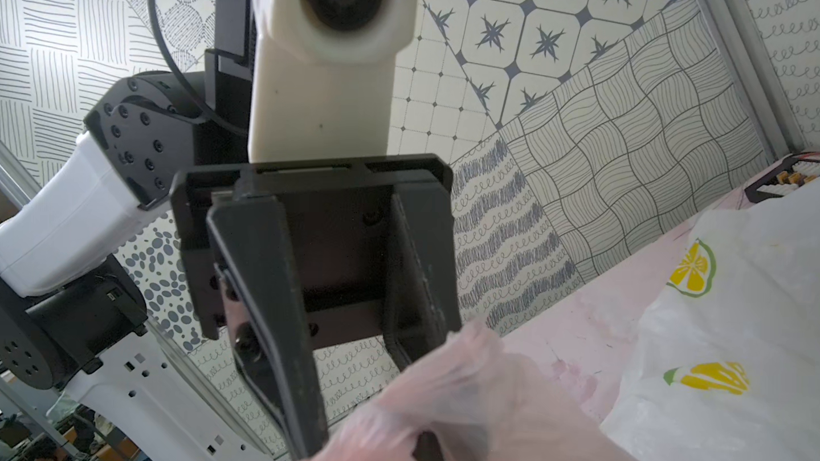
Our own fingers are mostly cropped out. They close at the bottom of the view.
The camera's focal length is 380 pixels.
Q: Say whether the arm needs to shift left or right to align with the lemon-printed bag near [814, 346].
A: The lemon-printed bag near [814, 346] lies to the gripper's right.
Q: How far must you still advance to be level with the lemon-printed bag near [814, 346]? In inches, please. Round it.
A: Along the tool axis, the lemon-printed bag near [814, 346] sits beyond the tool tip by 7 in.
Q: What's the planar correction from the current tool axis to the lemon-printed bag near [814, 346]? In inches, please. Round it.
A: To line the gripper up with the lemon-printed bag near [814, 346] in its own frame, it should move 13 in to the right and 5 in down.
